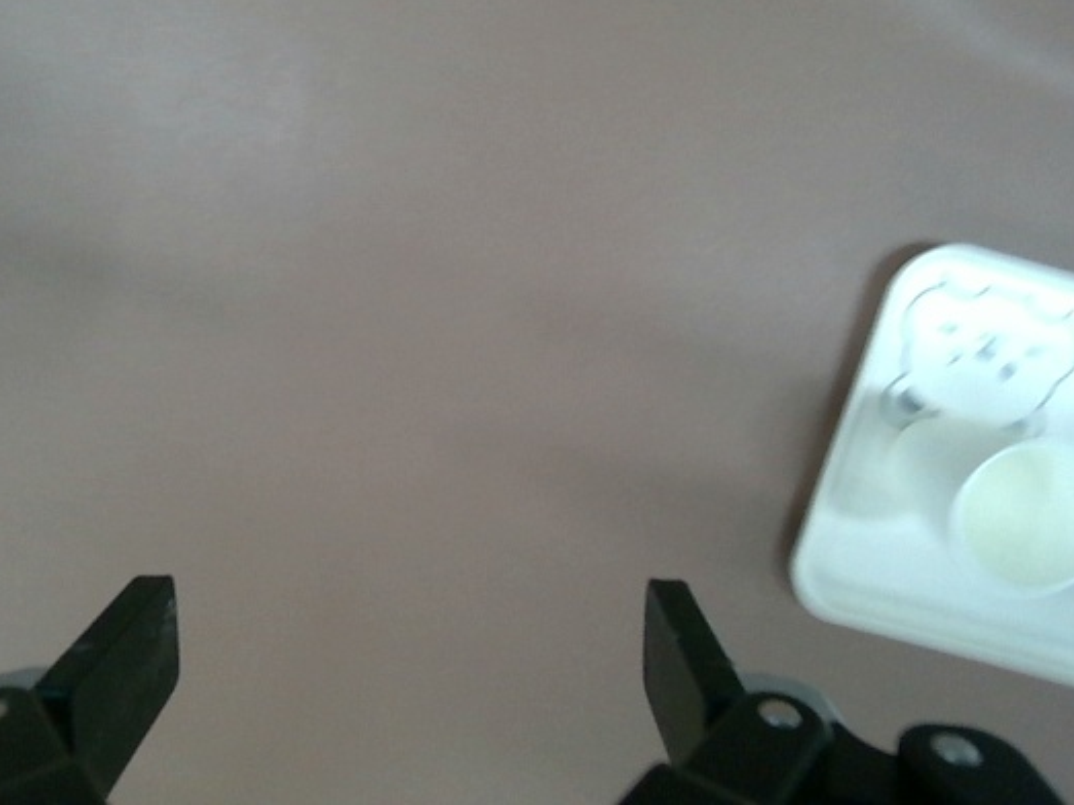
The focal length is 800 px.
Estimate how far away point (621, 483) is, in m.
0.46
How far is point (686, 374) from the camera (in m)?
0.45
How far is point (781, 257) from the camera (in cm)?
43.7
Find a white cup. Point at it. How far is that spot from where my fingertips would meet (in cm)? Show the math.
Where the fingertips would meet: pixel (410, 621), depth ≈ 16.4 cm
White cup: pixel (1031, 512), depth ≈ 37.3 cm
Ahead = object depth − fingertip depth = 37.3 − 16.4 = 20.9 cm
Right of the fingertips ≈ 28.0 cm
Down from the fingertips ≈ 2.8 cm
Total distance = √(ahead² + right² + down²) = √(20.9² + 28.0² + 2.8²) = 35.1 cm
